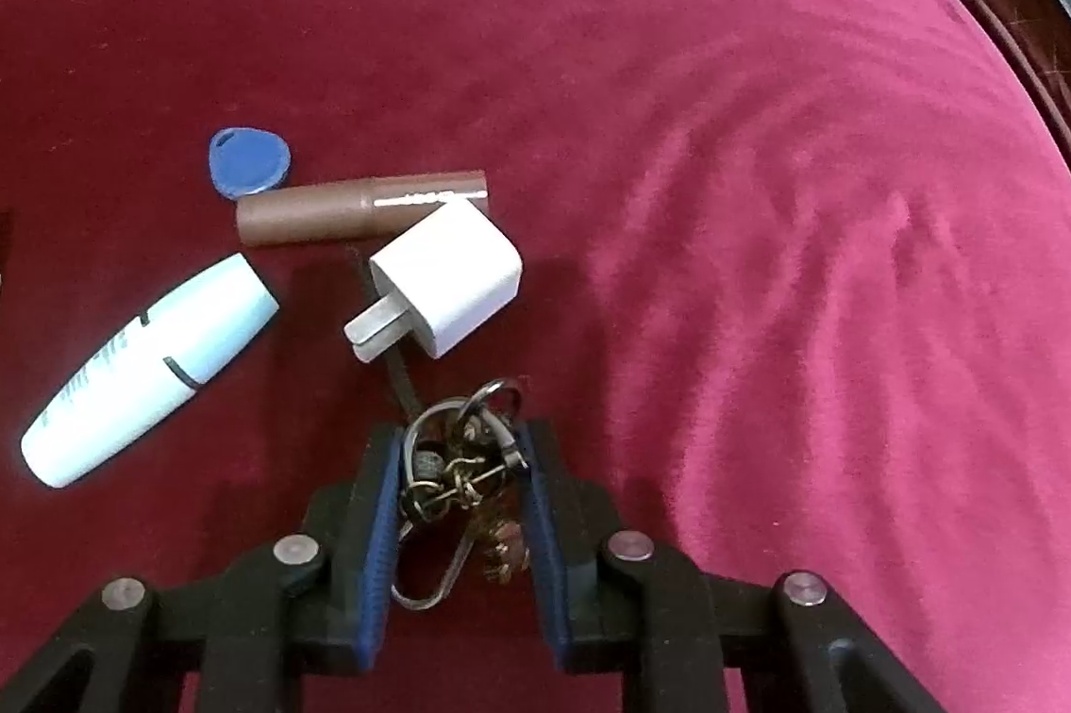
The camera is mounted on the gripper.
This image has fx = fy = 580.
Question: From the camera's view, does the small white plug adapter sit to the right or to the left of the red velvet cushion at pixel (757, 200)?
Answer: left

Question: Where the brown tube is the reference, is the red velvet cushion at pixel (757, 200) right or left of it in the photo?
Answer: right

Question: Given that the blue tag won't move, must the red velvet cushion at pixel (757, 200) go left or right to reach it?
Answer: left

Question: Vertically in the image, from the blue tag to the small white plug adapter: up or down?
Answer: down

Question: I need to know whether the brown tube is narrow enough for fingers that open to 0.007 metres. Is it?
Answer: No.

